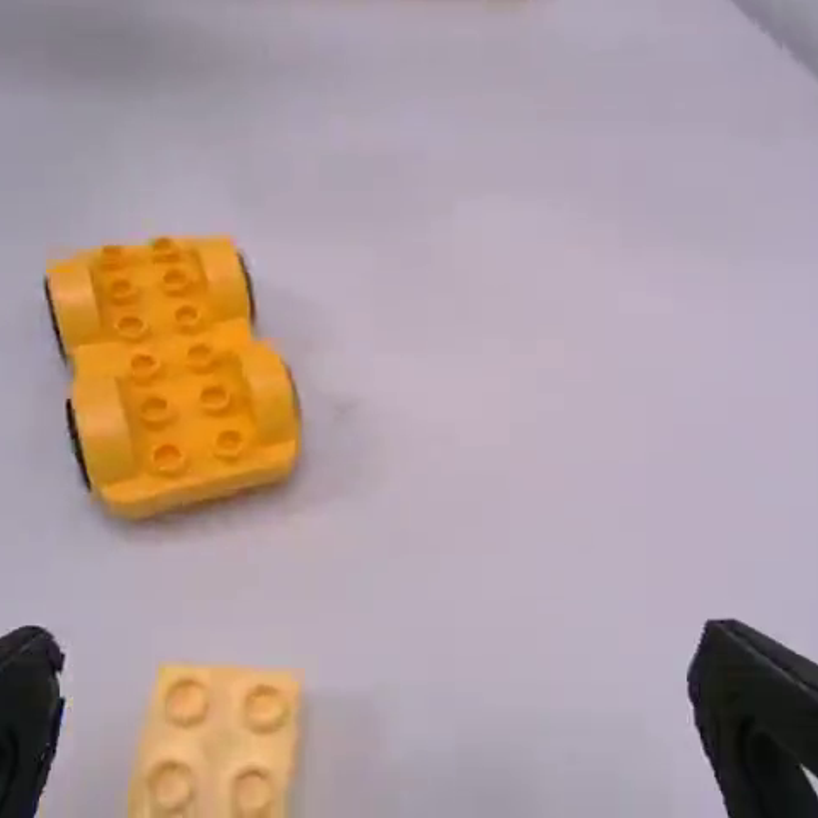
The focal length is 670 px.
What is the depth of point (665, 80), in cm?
41.3
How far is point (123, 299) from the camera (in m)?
0.20
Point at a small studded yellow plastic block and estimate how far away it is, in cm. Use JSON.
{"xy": [217, 752], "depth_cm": 13.5}
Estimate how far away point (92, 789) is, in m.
0.15
